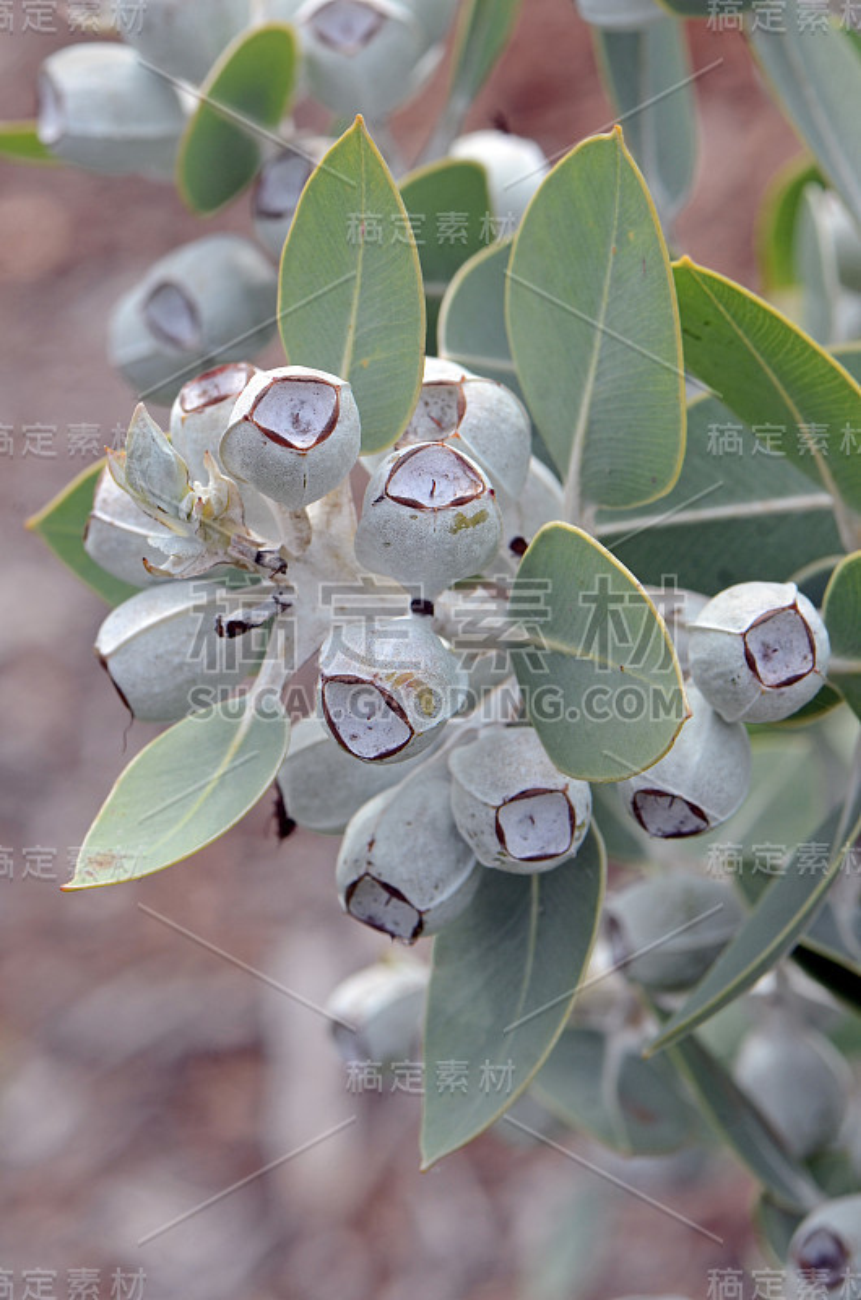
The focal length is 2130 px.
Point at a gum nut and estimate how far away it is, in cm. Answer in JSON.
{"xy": [406, 860], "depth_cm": 28.8}
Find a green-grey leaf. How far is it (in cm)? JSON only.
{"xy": [598, 330], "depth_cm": 28.9}
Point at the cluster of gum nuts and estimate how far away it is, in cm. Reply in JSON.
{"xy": [418, 671], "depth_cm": 26.0}
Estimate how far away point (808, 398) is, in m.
0.30
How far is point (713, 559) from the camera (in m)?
0.32
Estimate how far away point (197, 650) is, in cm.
28.1
